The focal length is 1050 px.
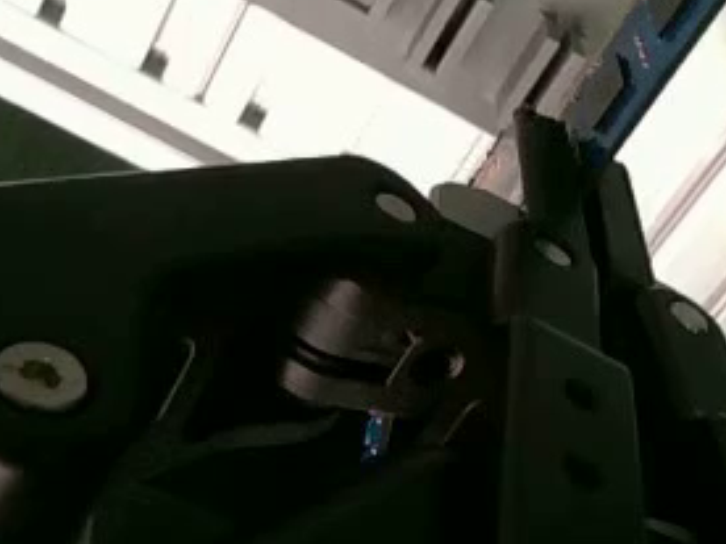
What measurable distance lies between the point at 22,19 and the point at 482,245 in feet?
1.021

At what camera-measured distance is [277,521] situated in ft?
0.254

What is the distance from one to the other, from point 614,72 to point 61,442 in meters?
0.115

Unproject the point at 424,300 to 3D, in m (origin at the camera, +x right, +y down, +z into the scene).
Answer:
(0.007, 0.003, 0.114)

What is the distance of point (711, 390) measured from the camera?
113 mm

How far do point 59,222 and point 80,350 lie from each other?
0.016 m

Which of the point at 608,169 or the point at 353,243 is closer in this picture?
the point at 353,243

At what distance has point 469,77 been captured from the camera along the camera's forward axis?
372 mm

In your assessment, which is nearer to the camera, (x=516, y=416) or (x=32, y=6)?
(x=516, y=416)

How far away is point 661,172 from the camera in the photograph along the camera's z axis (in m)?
0.387

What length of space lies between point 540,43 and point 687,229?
0.345 ft

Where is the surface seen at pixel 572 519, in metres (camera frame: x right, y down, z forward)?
(0.016, 0.019, 0.079)

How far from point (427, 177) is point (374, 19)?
72mm

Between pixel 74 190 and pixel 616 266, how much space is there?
7.0 centimetres

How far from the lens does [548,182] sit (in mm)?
141

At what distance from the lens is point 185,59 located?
15.36 inches

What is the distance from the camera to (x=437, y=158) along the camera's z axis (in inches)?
15.65

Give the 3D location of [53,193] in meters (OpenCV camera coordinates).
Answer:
(-0.027, -0.007, 0.094)

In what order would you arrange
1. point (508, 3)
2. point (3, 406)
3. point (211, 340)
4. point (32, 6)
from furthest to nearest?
1. point (32, 6)
2. point (508, 3)
3. point (211, 340)
4. point (3, 406)

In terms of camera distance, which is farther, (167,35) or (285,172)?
(167,35)

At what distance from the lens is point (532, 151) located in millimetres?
149

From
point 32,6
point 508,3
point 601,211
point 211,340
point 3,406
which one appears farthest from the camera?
point 32,6

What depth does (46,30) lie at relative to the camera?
1.284 feet
